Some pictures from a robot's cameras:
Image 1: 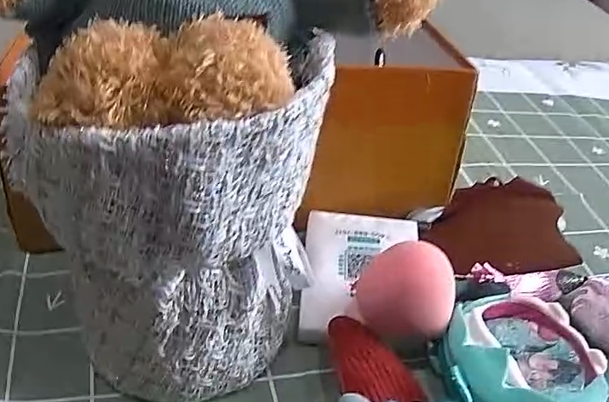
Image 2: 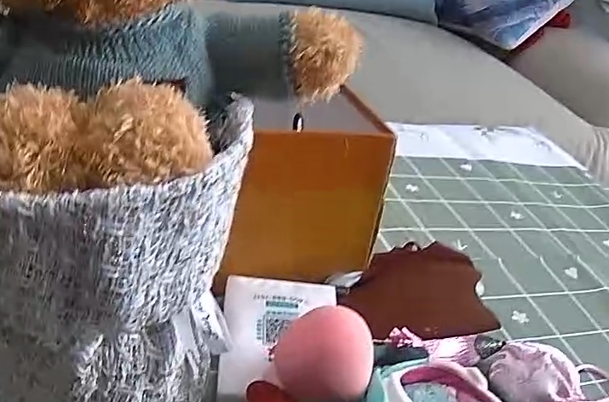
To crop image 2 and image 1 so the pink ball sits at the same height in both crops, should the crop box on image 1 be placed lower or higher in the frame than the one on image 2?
Higher.
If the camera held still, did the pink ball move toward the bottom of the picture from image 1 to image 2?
Yes.
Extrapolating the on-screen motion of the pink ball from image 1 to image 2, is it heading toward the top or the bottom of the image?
The bottom.
